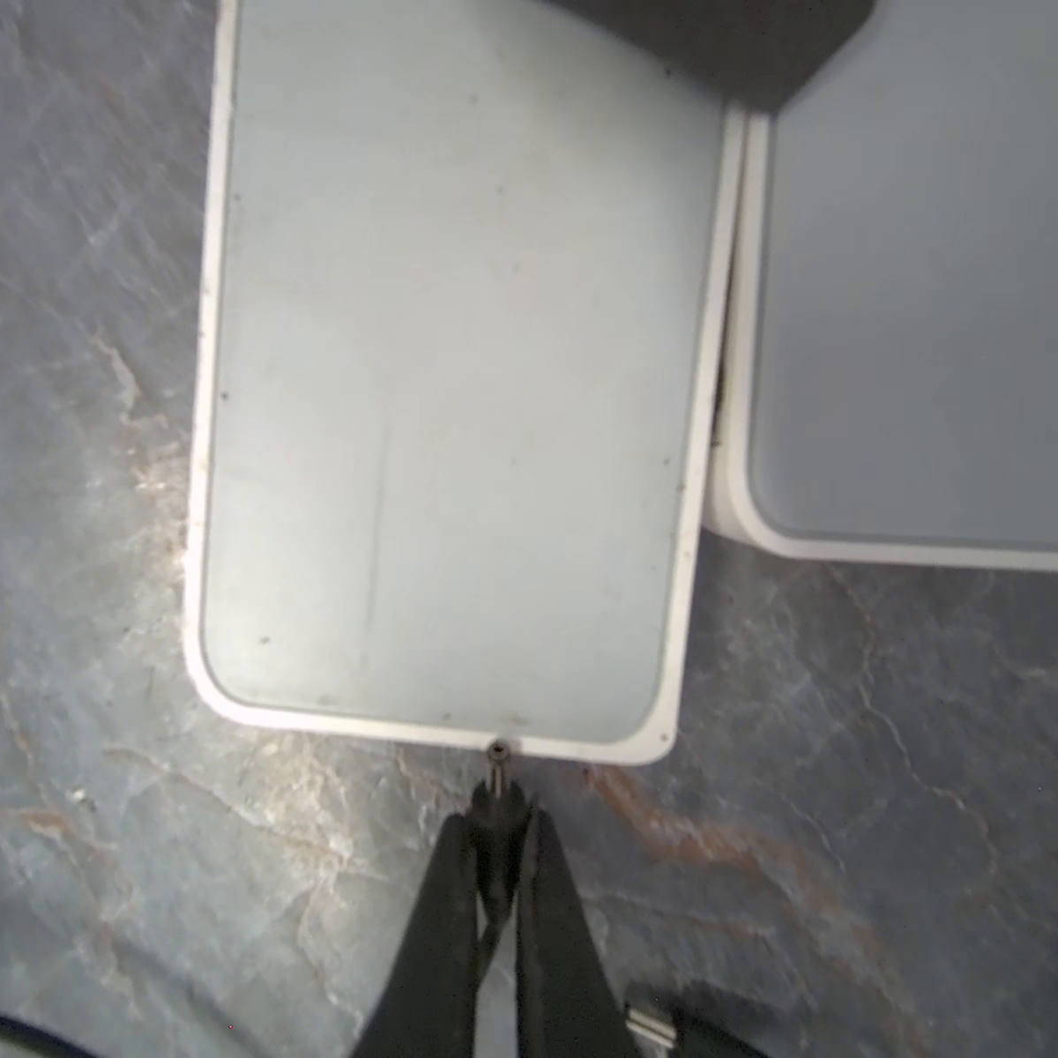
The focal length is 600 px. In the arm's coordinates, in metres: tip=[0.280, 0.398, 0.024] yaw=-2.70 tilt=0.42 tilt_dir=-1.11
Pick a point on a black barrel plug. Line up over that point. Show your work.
Black barrel plug: at (498, 779)
Going straight down, the gripper lands at: (483, 808)
Offset right in the image ~ 0.003 m
Offset up in the image ~ 0.009 m
Image right, in the arm's axes = (cos(yaw), sin(yaw)) = (cos(-2.70), sin(-2.70)) = (-0.904, -0.427)
Image up, in the arm's axes = (-sin(yaw), cos(yaw)) = (0.427, -0.904)
Move = offset right * image right + offset up * image up = 0.003 * (-0.904, -0.427) + 0.009 * (0.427, -0.904) = (0.001, -0.009) m
New position = tip + move = (0.280, 0.398) + (0.001, -0.009) = (0.281, 0.389) m
Distance to move = sqrt(0.001**2 + (-0.009)**2) = 0.009 m
Lined up before moving (within 0.02 m)? 0.009 < 0.02, so yes
